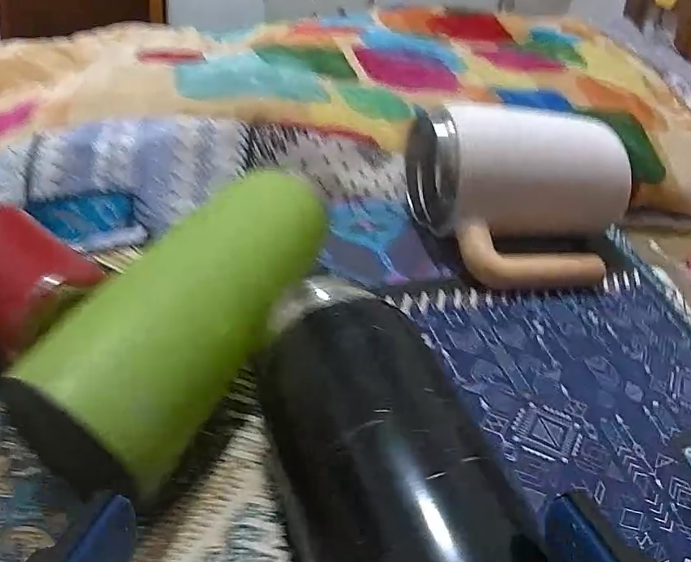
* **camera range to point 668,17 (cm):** 117.7
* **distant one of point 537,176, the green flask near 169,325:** point 537,176
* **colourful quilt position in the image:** 341,64
